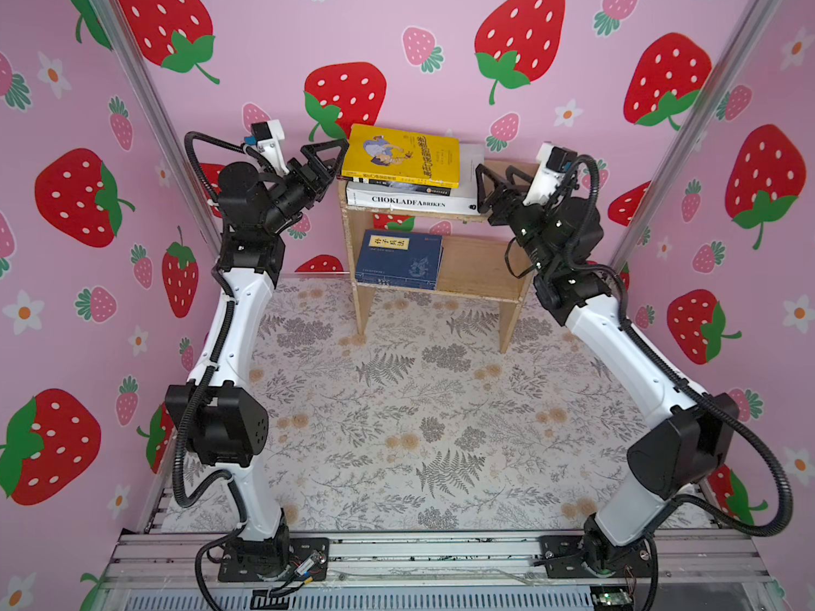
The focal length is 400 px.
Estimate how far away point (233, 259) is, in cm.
58.1
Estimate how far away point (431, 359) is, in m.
1.049
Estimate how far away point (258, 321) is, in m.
0.568
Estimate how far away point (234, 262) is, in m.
0.584
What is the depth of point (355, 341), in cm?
108.6
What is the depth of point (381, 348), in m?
1.071
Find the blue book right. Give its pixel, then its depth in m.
(407, 260), 0.914 m
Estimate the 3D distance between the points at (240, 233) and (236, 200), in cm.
7.6
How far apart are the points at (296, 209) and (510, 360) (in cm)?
67.6
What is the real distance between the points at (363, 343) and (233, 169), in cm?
61.3
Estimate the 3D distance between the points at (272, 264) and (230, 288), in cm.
7.6
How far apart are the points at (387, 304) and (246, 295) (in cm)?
64.9
